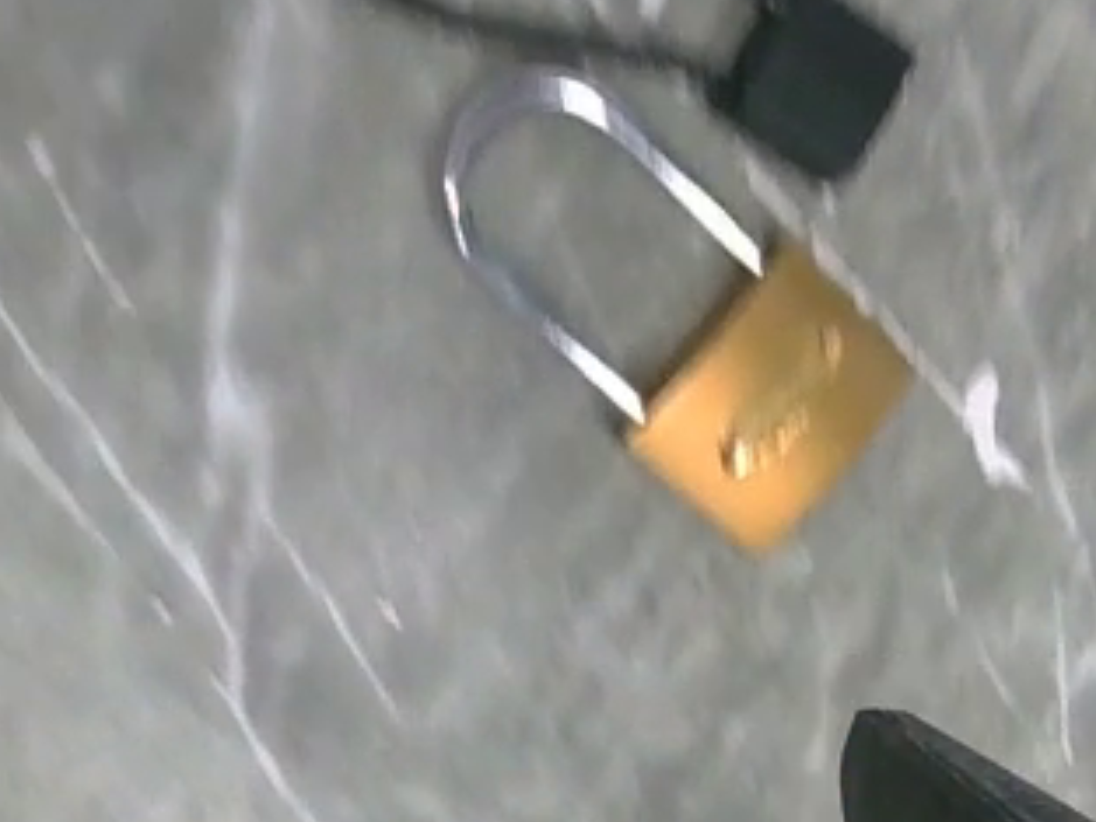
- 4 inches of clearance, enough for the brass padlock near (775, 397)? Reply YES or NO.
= YES
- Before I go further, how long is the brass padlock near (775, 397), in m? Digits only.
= 0.117
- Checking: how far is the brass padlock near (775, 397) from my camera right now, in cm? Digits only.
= 33.0
